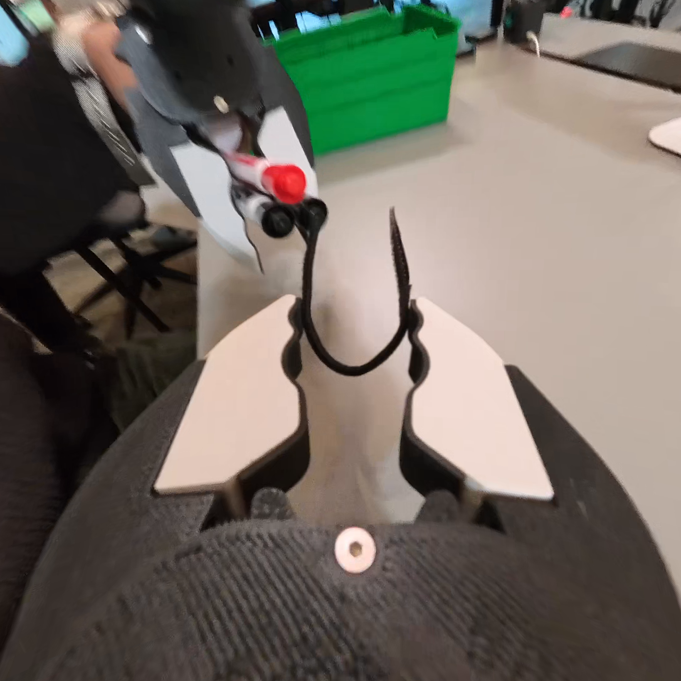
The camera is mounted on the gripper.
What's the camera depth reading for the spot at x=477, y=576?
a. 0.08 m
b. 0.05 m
b

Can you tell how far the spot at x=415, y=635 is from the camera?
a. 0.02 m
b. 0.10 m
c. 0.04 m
c

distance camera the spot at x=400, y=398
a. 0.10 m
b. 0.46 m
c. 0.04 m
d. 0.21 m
d

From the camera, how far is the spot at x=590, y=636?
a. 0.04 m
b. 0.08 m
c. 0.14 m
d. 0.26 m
a

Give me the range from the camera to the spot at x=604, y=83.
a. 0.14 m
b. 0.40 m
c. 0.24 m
b

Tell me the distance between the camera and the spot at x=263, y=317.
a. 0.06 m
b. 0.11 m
b

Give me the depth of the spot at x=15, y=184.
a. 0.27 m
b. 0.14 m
a

